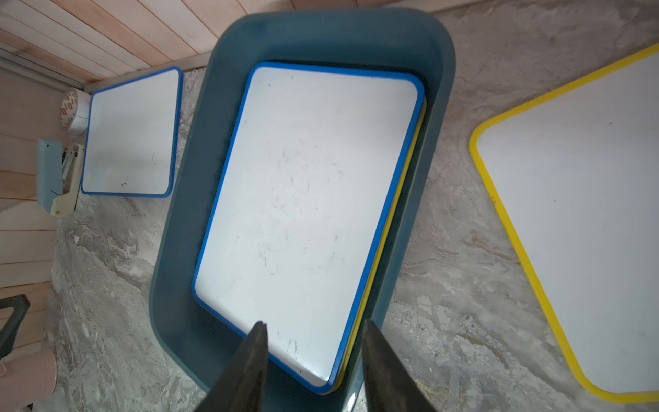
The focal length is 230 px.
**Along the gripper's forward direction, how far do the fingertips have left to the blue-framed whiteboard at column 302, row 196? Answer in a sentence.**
To be level with the blue-framed whiteboard at column 302, row 196, the gripper must still advance 6.4 in.

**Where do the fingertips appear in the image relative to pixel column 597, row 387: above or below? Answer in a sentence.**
In the image, the fingertips are above pixel column 597, row 387.

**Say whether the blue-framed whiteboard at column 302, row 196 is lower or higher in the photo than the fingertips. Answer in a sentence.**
The blue-framed whiteboard at column 302, row 196 is higher in the photo.

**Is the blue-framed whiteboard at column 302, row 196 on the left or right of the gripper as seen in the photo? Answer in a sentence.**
In the photo, the blue-framed whiteboard at column 302, row 196 is found to the left of the gripper.

